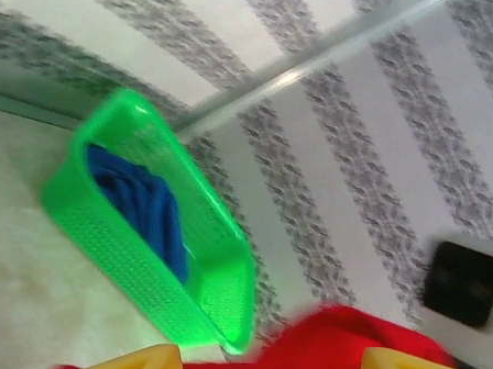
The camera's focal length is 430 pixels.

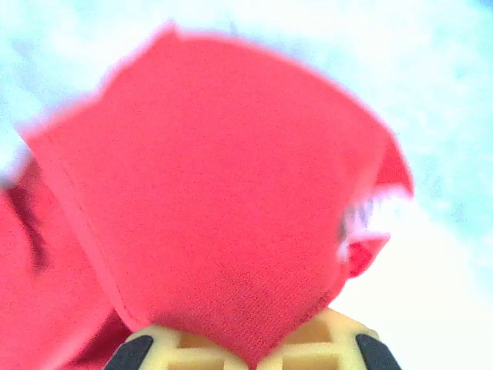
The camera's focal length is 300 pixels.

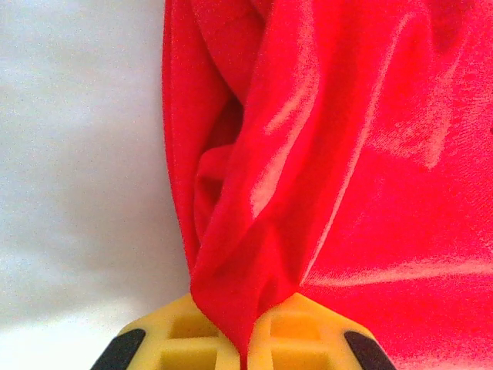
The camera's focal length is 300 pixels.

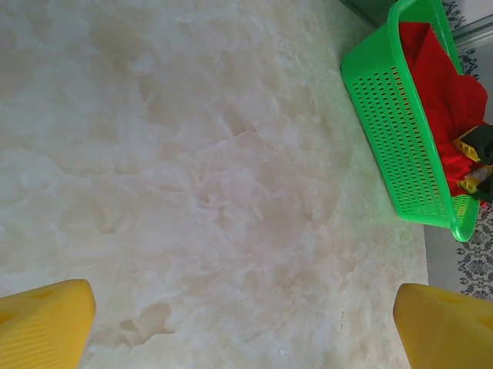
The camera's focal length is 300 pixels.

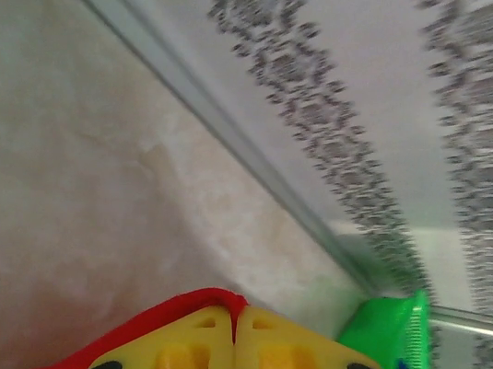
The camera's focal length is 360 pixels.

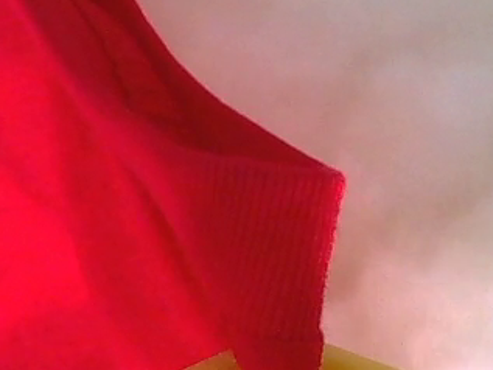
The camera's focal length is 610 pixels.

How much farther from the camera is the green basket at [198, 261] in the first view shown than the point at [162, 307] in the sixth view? 644mm
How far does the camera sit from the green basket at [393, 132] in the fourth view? 432mm
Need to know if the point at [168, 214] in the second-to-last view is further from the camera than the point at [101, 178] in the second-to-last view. yes
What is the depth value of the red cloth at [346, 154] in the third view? 95mm
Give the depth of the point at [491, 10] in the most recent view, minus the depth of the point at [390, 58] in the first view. -636mm
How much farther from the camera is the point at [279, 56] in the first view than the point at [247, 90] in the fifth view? 439mm
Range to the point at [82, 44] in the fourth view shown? 217mm
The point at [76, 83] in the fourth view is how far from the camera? 211mm
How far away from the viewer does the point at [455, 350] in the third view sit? 130mm
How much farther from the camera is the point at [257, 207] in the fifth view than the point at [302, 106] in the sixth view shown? 266mm
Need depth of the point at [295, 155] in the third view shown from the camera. 94mm
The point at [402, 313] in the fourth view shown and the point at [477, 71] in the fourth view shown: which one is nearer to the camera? the point at [402, 313] in the fourth view shown
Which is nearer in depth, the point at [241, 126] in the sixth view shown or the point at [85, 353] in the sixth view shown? the point at [241, 126] in the sixth view shown
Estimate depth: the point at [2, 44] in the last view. 136mm
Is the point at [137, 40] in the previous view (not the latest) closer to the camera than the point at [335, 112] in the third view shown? no
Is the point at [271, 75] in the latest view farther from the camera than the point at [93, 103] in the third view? yes
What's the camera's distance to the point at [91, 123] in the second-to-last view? 227mm
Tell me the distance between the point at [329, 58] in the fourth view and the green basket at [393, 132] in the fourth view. 140mm
